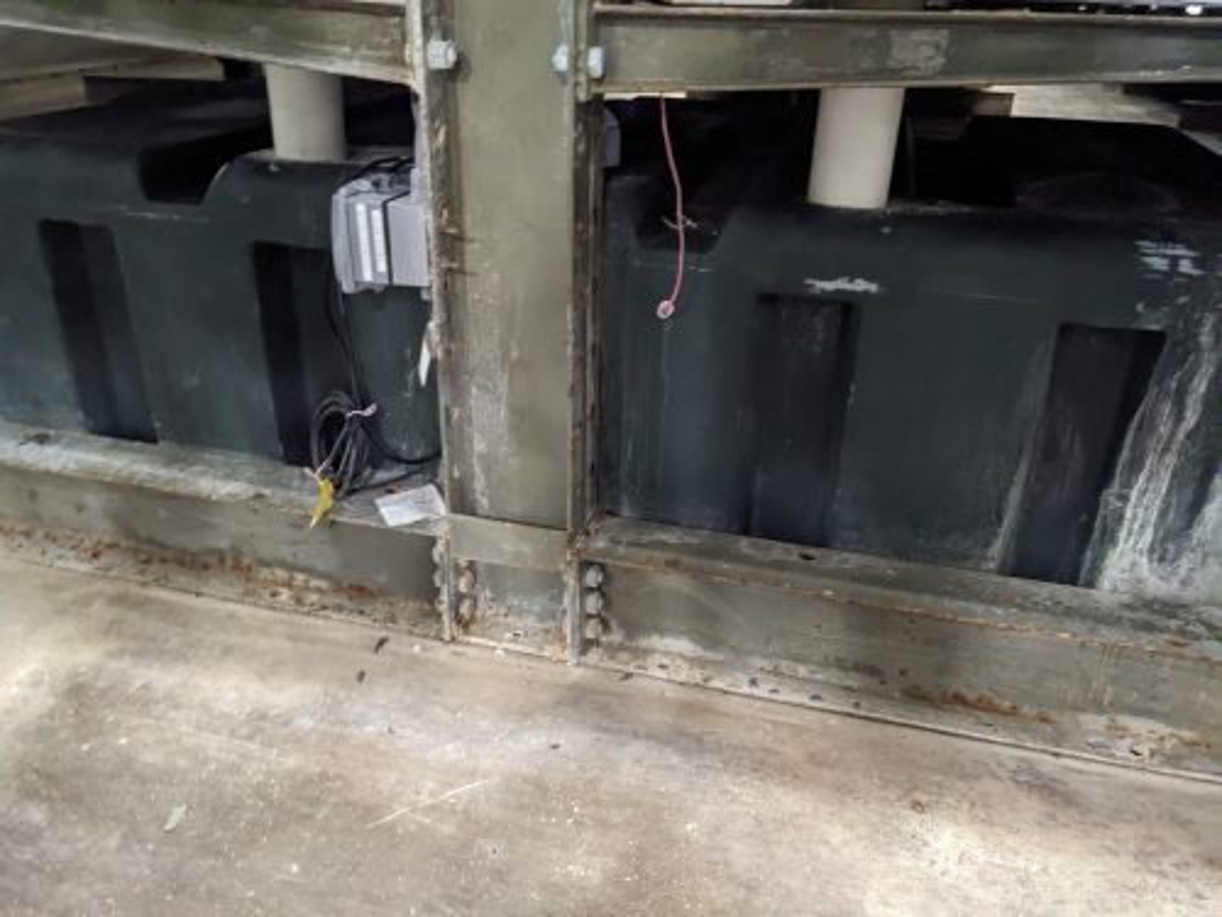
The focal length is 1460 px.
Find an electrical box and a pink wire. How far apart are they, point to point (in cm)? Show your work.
Electrical box: at (380, 231), depth ≈ 202.1 cm
Pink wire: at (678, 218), depth ≈ 204.0 cm
Gap across the image ≈ 41.3 cm
Depth gap = 204.0 - 202.1 = 1.9 cm
Distance = √(gap across the image² + depth gap²) = √(41.3² + 1.9²) = 41.3 cm
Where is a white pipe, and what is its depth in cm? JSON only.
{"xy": [854, 147], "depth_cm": 201.0}
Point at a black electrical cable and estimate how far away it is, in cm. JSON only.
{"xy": [353, 421], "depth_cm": 231.3}
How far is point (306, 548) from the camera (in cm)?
226.3
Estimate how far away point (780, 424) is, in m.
2.131
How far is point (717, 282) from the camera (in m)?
2.018
